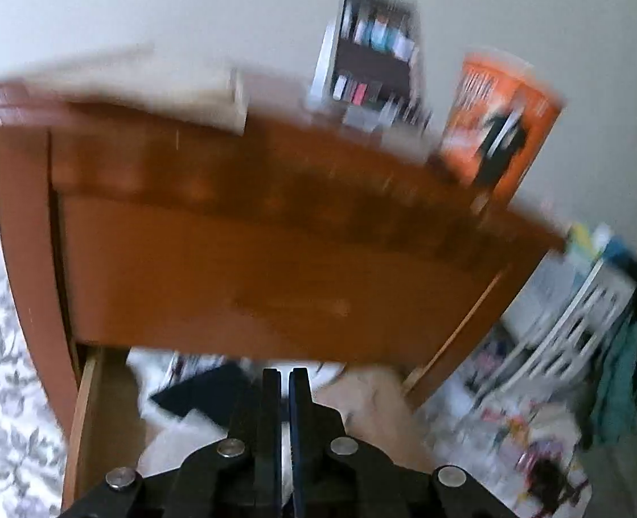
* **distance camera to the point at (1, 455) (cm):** 28.2
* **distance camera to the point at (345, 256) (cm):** 25.9
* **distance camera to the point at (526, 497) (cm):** 56.9
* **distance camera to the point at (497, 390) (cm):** 72.1
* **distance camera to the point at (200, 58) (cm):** 45.2
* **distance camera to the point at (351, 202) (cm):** 22.8
